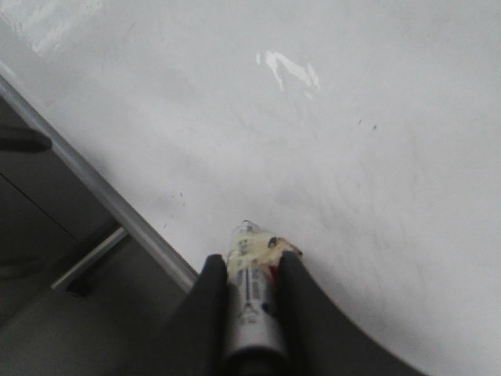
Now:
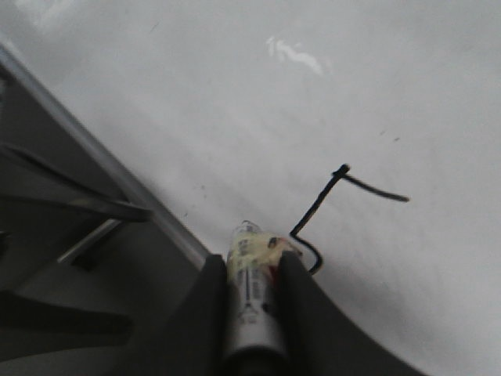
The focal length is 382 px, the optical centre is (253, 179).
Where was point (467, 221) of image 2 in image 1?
[451, 213]
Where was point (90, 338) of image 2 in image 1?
moved
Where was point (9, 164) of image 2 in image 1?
out of view
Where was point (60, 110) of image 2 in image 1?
[44, 125]
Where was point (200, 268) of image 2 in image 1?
[178, 281]
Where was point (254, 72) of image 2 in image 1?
[229, 72]
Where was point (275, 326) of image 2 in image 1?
on the gripper
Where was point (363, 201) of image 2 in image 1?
[342, 199]
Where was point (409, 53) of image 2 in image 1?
[381, 40]
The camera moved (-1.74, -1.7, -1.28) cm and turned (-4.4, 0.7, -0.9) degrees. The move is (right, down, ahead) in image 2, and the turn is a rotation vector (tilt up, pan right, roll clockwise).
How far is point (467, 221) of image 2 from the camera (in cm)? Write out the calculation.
Match in image 1: (451, 213)
Lens distortion: small
With the camera's turn undone = (451, 213) rotated by (4.4, -0.7, 0.9) degrees = (444, 186)
Shift in y = 186 − 221 = -35 px
Pixels from centre = 186 − 179 = 7 px
Depth = (focal length × move down − pixels from centre × move ahead) / shift = (382 × (-1.7) − 7 × (-1.28)) / (-35) = (-649.4 − (-8.96)) / (-35) = -640.44 / (-35) = 18.3 cm
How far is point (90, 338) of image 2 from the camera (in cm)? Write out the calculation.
Match in image 1: it moved, so can't triangulate
Estimated depth ≈ 15.4 cm
